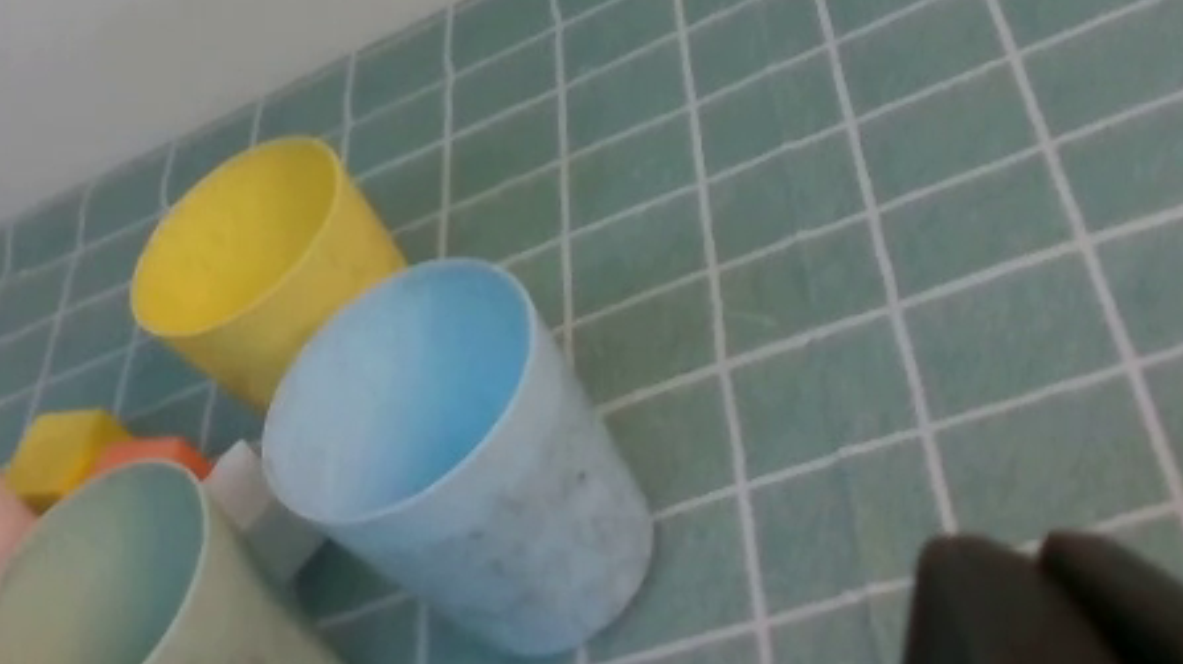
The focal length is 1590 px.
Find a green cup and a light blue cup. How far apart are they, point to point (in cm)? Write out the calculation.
Green cup: at (160, 657), depth: about 37.7 cm
Light blue cup: at (435, 437), depth: about 44.2 cm
Gap across the image: about 7.9 cm
Depth gap = 44.2 - 37.7 = 6.5 cm
Distance = sqrt(gap across the image^2 + depth gap^2) = sqrt(7.9^2 + 6.5^2) = 10.2 cm
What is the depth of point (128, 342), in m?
0.646
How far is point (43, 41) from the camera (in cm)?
70.8
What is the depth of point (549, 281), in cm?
52.7
